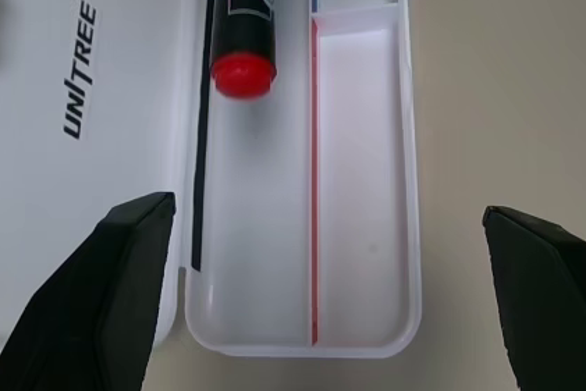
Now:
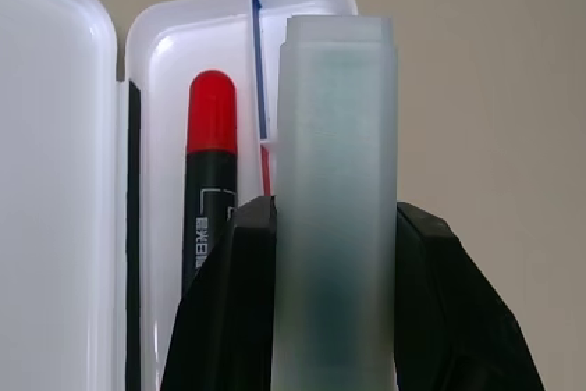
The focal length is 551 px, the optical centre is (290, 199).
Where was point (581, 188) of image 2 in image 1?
[571, 61]
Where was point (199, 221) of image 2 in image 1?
hidden
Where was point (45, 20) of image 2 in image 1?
out of view
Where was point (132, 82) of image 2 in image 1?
out of view
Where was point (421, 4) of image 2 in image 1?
out of view
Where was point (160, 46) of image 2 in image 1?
out of view
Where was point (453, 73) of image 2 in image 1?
out of view
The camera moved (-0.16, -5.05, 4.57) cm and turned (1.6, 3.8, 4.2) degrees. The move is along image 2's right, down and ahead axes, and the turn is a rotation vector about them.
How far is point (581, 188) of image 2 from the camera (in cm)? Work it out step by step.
Same point in image 1: (571, 61)
Lens distortion: small
Without the rotation = (571, 61) rotated by (-1.6, -3.8, -4.2) degrees = (515, 63)
Parallax in y = 63 - 188 = -125 px
Pixels from centre = 63 - 199 = -136 px
Depth = (focal length × move down - pixels from centre × move ahead) / parallax = (551 × (-5.05) - (-136) × 4.57) / (-125) = (-2782.55 - (-621.52)) / (-125) = -2161.03 / (-125) = 17.3 cm
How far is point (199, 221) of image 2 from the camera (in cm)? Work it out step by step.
Same point in image 1: hidden, so can't triangulate
Depth ≈ 17.8 cm
